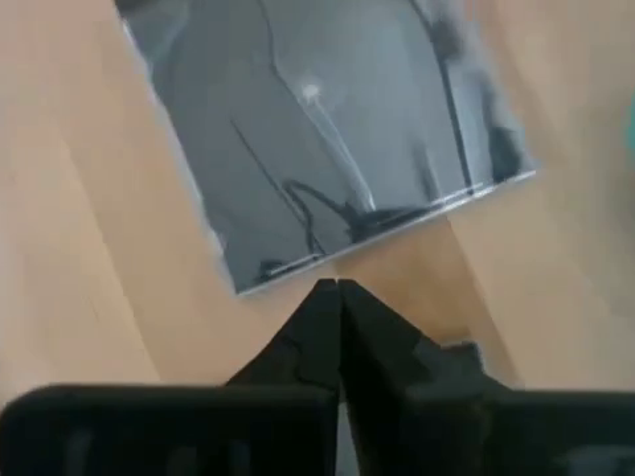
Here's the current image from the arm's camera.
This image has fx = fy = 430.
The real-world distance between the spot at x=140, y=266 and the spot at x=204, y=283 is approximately 1.2 inches.
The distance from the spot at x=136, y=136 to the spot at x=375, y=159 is 4.1 inches.
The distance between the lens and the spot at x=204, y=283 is 7.0 inches.
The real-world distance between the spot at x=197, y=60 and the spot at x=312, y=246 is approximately 3.7 inches.
